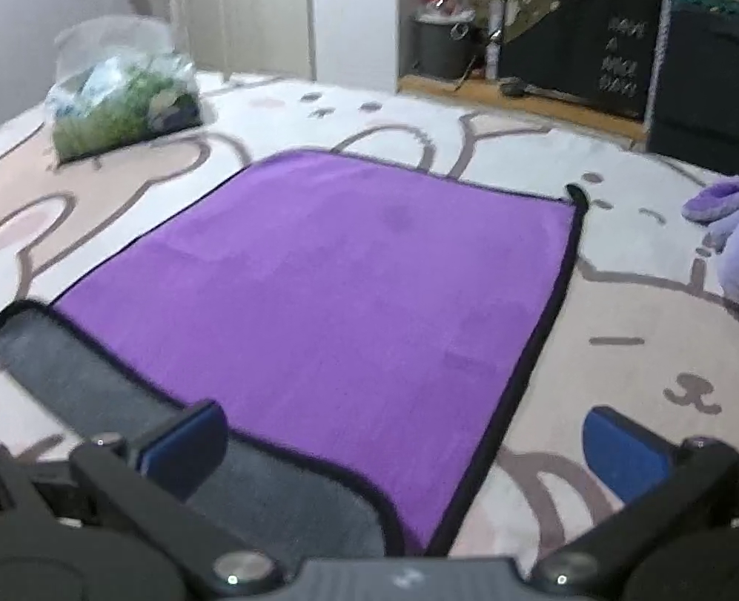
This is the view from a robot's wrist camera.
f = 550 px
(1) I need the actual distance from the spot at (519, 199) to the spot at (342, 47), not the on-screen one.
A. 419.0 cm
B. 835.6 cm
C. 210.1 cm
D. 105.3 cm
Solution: C
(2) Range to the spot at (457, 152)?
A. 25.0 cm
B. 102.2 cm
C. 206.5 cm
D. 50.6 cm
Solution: D
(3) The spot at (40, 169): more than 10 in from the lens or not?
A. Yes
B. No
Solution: A
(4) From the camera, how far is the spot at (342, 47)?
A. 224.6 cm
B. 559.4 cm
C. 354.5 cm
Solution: A
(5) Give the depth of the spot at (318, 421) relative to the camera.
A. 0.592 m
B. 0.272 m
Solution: B
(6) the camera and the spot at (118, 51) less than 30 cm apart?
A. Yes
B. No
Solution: B
